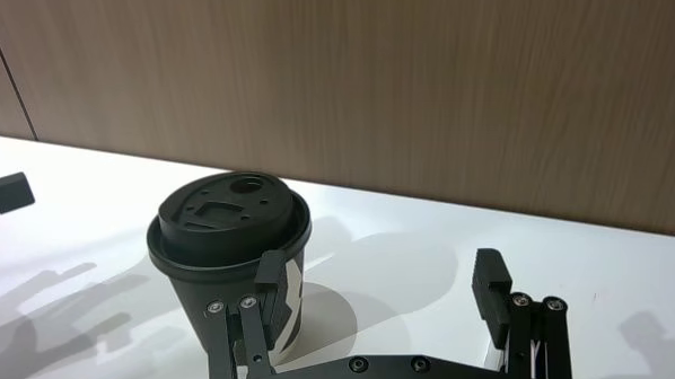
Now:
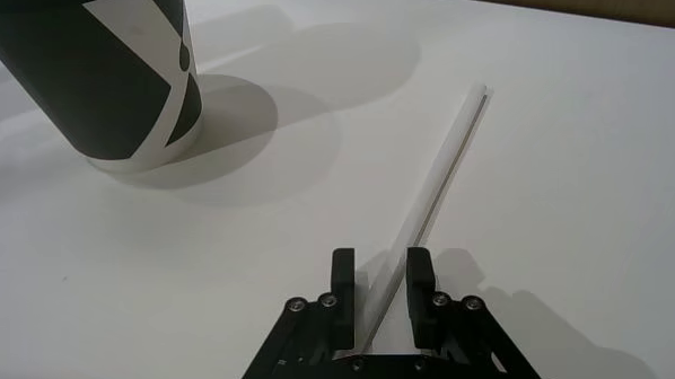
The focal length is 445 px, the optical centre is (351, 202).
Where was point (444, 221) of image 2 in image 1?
out of view
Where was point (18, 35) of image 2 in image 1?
[215, 297]
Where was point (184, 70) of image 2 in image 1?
[300, 297]
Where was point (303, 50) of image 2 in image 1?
[364, 257]
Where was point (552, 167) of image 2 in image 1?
[578, 360]
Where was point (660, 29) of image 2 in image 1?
[639, 232]
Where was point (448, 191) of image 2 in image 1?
out of view
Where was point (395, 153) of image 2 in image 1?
[454, 352]
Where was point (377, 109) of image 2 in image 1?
[433, 312]
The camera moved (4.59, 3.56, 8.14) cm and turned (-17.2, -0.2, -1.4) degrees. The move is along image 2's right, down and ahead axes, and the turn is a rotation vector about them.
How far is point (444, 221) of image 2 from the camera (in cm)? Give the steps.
Match in image 1: out of view, so can't triangulate
Estimated depth ≈ 20.3 cm
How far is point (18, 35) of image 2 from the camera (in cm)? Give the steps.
Match in image 1: (215, 297)
Lens distortion: small
Without the rotation = (215, 297) rotated by (17.2, 0.2, 1.4) degrees = (218, 159)
Disparity in x = 218 - 18 = 200 px
Pixels from centre = 218 - 351 = -133 px
Depth = (focal length * move right - pixels from centre * move ahead) / disparity = (445 * 4.59 - (-133) * 8.14) / 200 = (2042.55 - (-1082.62)) / 200 = 3125.17 / 200 = 15.6 cm
